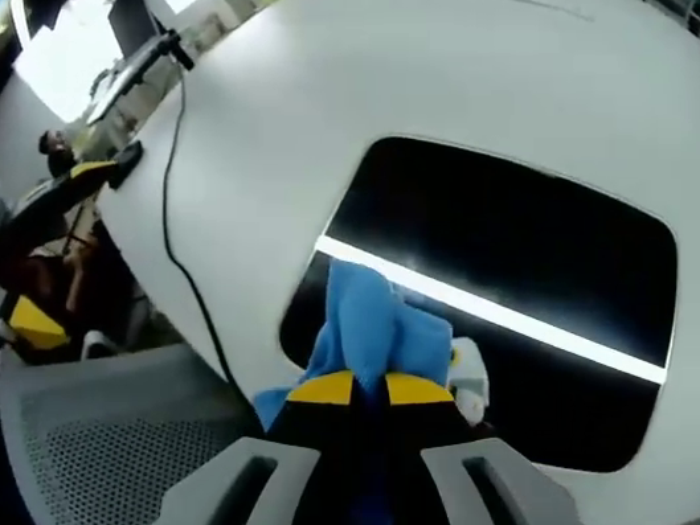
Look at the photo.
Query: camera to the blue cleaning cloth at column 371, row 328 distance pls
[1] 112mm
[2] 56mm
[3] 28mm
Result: 1
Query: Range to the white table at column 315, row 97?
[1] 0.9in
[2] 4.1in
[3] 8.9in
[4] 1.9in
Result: 3
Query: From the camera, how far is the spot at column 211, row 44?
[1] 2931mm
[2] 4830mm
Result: 1
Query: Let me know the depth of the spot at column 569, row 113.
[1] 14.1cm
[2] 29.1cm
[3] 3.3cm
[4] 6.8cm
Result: 1
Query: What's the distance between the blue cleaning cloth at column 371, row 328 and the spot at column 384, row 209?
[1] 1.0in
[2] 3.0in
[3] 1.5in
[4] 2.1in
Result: 2
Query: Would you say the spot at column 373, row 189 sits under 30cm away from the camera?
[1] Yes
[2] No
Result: 1
